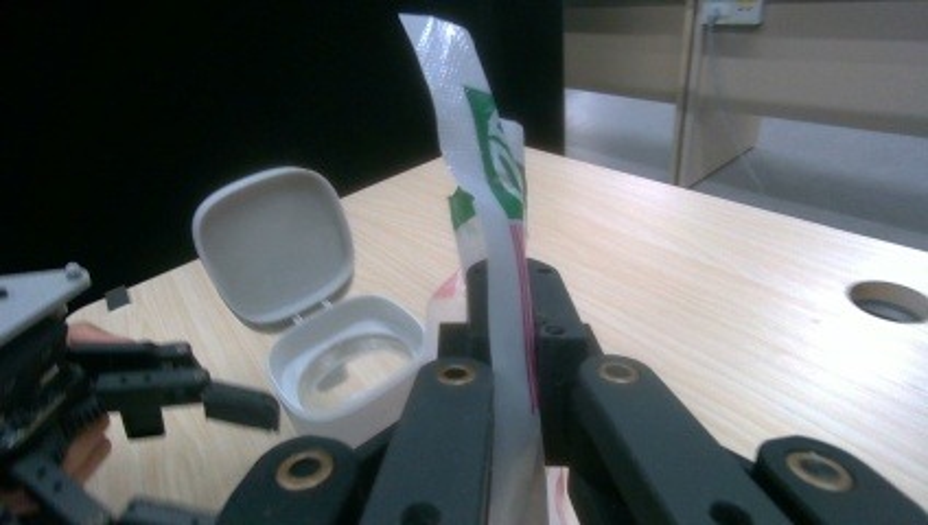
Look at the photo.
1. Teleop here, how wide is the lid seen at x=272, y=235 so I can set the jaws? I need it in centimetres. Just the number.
7.3
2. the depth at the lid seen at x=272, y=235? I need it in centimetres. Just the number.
23.8
